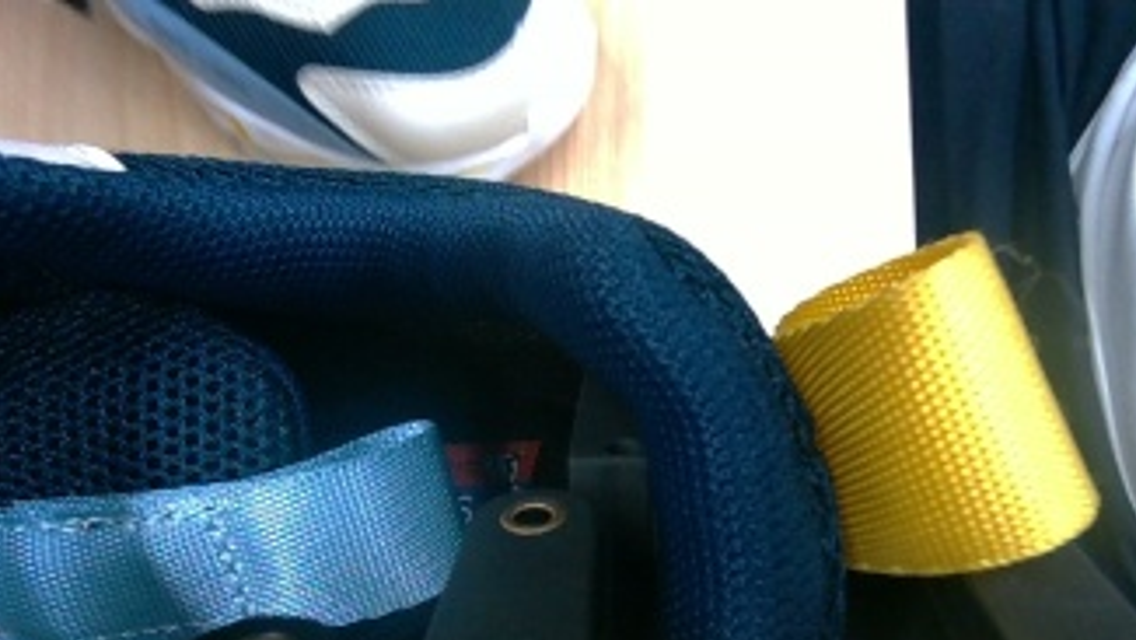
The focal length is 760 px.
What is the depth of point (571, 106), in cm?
20.7
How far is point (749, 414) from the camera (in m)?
0.076
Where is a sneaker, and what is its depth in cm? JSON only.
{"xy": [417, 85], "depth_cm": 18.8}
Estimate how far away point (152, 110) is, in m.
0.226
